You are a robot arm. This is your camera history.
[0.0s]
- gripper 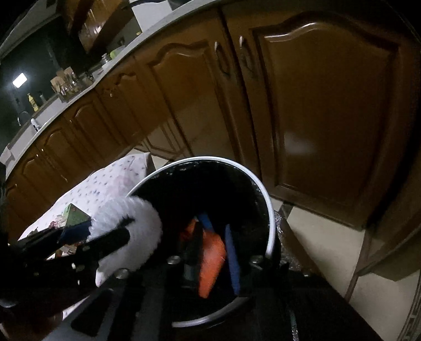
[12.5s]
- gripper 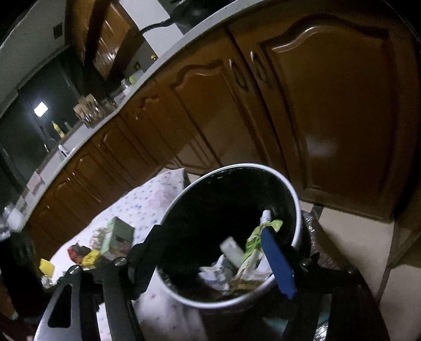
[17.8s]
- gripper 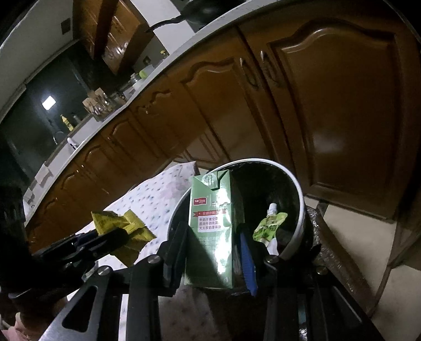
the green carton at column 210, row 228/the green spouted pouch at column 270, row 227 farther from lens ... the green spouted pouch
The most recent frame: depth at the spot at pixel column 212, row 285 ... 9.0 cm
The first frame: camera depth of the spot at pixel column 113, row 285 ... 5.9 cm
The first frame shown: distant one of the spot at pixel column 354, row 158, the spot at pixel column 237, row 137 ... the spot at pixel column 237, row 137
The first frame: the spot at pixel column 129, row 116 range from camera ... 104.3 cm
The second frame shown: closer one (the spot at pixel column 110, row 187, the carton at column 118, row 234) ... the carton at column 118, row 234
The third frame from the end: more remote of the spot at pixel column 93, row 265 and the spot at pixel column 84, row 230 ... the spot at pixel column 84, row 230
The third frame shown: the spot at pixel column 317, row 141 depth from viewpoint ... 45.2 cm
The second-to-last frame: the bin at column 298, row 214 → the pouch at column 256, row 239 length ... 12.6 cm
